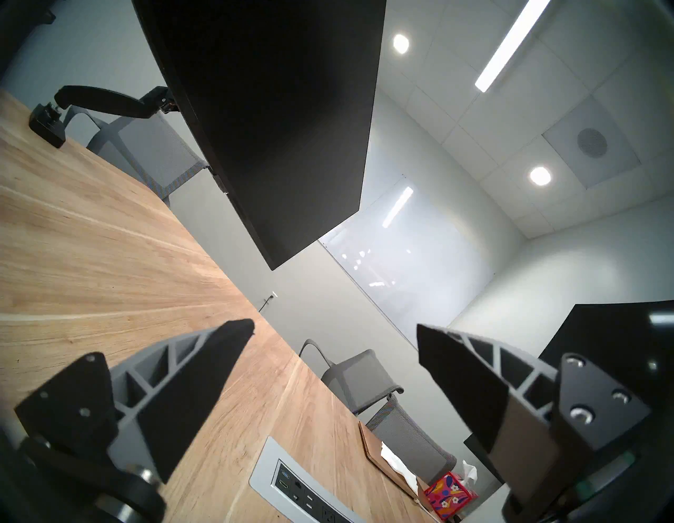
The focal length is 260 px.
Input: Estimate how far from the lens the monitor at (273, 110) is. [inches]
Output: Maybe 14.9 in.
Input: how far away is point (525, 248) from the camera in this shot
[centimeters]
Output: Roughly 258.2 cm.
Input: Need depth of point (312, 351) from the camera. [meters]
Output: About 2.560 m from the camera.
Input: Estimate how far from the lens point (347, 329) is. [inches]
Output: Depth: 102.0 in.
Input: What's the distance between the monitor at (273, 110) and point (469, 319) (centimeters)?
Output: Roughly 256.4 cm.
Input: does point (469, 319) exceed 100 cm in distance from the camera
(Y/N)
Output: Y.
